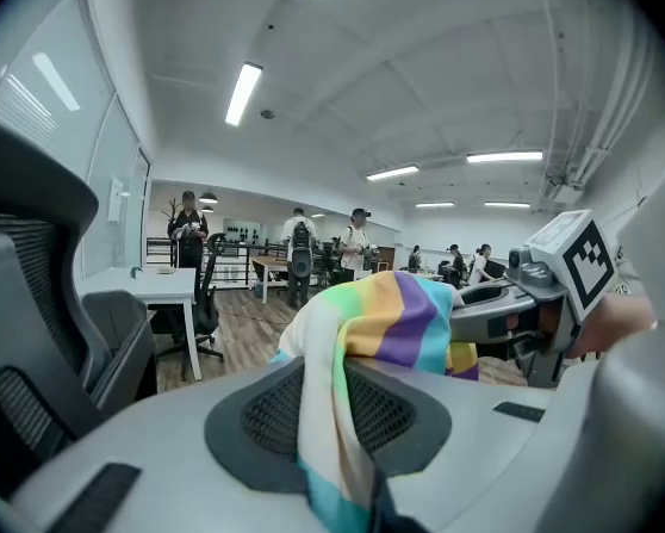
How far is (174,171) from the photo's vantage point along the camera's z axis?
7.673 ft

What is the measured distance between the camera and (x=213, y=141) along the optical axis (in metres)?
2.645

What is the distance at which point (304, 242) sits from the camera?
2.775m

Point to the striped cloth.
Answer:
(347,420)

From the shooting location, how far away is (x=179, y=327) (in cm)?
100.7

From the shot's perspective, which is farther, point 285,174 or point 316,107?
point 285,174

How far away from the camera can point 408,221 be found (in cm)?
608.2

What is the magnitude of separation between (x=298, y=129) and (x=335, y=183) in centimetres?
172.7

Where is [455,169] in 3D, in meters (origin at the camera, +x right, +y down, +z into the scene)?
(3.058, -2.377, 3.708)

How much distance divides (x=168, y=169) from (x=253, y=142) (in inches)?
68.97

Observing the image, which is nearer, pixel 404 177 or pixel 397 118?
pixel 397 118

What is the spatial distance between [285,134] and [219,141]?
144.6 centimetres

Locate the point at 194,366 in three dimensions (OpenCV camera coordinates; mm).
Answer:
(-1029, 758, 1029)

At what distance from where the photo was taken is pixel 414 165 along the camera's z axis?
3013mm

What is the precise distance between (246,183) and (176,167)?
137.3cm

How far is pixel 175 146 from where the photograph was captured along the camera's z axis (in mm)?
2222

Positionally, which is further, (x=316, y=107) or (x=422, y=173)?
(x=422, y=173)

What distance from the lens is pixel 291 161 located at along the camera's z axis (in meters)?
3.770
